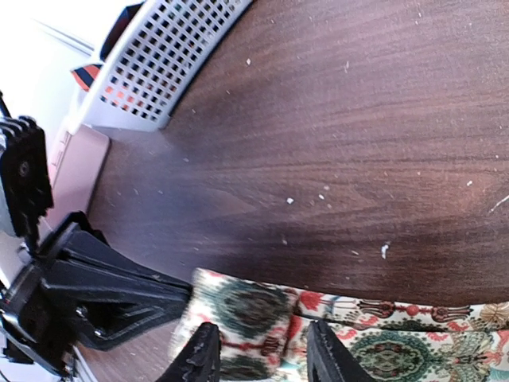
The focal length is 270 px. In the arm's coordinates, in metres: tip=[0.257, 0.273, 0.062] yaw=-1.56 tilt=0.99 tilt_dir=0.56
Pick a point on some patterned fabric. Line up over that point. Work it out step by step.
Patterned fabric: pixel (250, 310)
Going straight down, the gripper lands at: (324, 319)
Error right in the image ≈ -0.014 m
Error up in the image ≈ 0.009 m
Image right, in the arm's axes = (cos(yaw), sin(yaw)) = (cos(-1.56), sin(-1.56)) = (0.011, -1.000)
Image up, in the arm's axes = (-sin(yaw), cos(yaw)) = (1.000, 0.011)
Move = error right · image right + error up · image up = -0.014 · (0.011, -1.000) + 0.009 · (1.000, 0.011) = (0.009, 0.014) m
New position = tip + move = (0.257, 0.273) + (0.009, 0.014) = (0.266, 0.287) m
Length of the move = √(0.009² + 0.014²) = 0.017 m
Lined up to begin with (within 0.02 m)? 0.017 < 0.02, so yes
